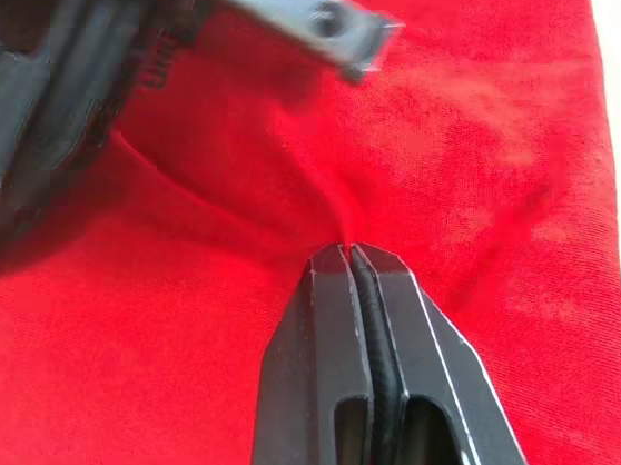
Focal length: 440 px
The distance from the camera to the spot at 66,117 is 0.079 meters.
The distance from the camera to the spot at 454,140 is 0.108 meters.
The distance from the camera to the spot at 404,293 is 0.072 meters.
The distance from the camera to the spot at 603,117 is 0.108 meters.
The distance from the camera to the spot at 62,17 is 0.080 meters.
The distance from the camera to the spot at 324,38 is 0.083 meters.
